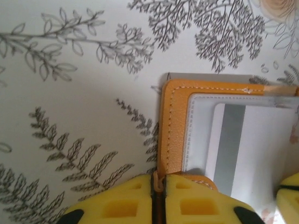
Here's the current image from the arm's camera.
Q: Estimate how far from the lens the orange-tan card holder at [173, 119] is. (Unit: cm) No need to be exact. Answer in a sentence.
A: Seen from the camera, the orange-tan card holder at [173, 119] lies at a depth of 9 cm.
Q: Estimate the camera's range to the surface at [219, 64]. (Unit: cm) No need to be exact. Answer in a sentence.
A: The z-distance from the camera to the surface at [219, 64] is 10 cm.
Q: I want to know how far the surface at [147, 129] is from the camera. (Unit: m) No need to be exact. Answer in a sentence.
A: The estimated depth of the surface at [147, 129] from the camera is 0.09 m.
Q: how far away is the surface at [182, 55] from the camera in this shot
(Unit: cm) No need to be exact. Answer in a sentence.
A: The surface at [182, 55] appears at a camera distance of 9 cm.
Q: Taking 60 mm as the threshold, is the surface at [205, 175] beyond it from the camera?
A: Yes.
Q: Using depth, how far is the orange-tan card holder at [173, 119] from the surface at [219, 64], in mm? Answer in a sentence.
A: The orange-tan card holder at [173, 119] and the surface at [219, 64] are 39 mm apart.
